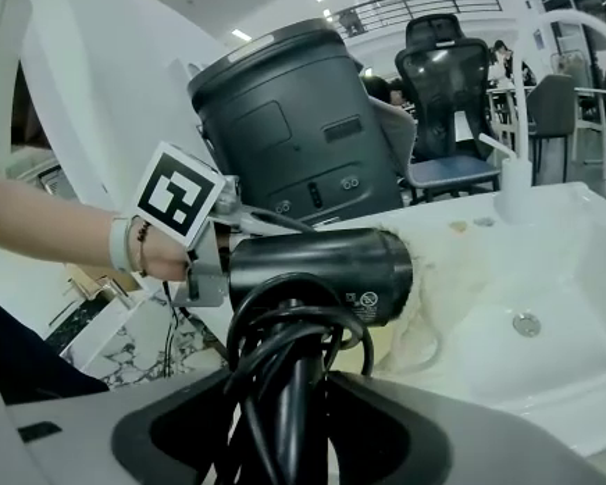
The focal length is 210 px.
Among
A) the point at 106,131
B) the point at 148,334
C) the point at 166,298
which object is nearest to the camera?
the point at 106,131

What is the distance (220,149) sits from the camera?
0.65m

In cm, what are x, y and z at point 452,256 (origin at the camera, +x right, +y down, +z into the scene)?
(28.8, 2.0, 36.4)

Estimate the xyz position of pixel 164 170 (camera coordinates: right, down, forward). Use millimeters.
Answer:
(-107, -60, 143)

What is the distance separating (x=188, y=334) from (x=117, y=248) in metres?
0.67

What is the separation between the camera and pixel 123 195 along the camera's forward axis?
43.5cm

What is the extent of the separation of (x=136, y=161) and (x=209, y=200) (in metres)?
0.40

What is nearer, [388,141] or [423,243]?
[423,243]

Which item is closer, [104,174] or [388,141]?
[104,174]

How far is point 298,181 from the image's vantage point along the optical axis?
657mm

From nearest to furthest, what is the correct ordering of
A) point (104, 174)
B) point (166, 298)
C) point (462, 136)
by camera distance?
1. point (104, 174)
2. point (166, 298)
3. point (462, 136)

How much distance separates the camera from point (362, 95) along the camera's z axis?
571 millimetres

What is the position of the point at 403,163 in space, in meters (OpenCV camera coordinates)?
(0.376, -0.300, 0.744)

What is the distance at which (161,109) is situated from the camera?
44.2cm

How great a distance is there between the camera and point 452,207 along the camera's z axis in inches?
16.04

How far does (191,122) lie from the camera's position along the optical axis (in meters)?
0.53

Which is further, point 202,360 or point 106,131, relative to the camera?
point 202,360

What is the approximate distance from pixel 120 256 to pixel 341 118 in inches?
24.74

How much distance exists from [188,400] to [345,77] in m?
0.74

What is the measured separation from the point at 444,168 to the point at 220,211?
3.298ft

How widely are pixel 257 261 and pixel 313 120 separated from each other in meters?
0.59

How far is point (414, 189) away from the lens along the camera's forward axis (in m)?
0.83

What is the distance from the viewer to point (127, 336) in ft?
1.57
